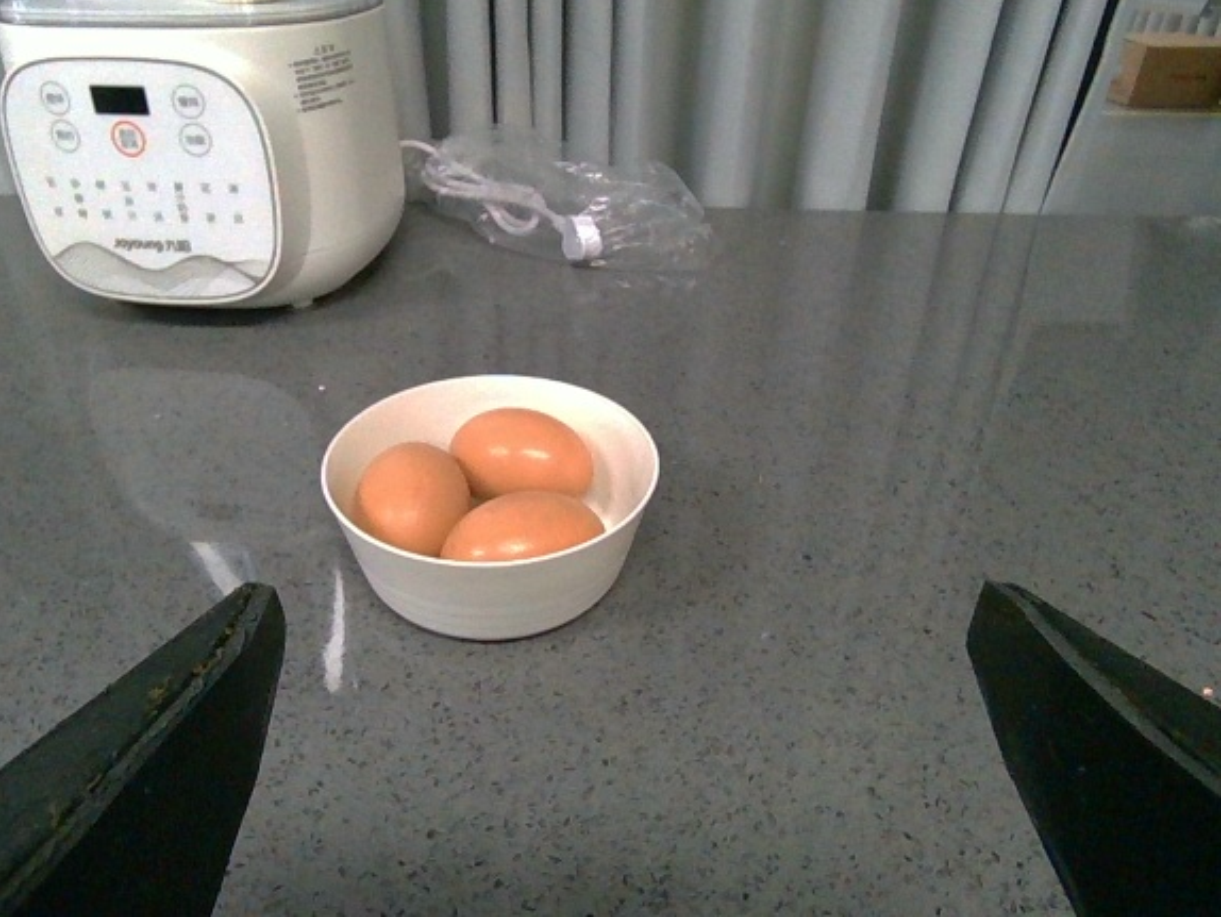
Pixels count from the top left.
Question: Claim one: the egg at pixel (520, 524) is bigger than the white bowl at pixel (528, 596). Claim two: the white bowl at pixel (528, 596) is bigger than the egg at pixel (520, 524). Which claim is false, claim one or claim two?
1: claim two
2: claim one
Answer: 2: claim one

Question: Is the white bowl at pixel (528, 596) more likely than the egg at pixel (520, 524) to fit entirely within the robot hand?
1: yes
2: no
Answer: 2: no

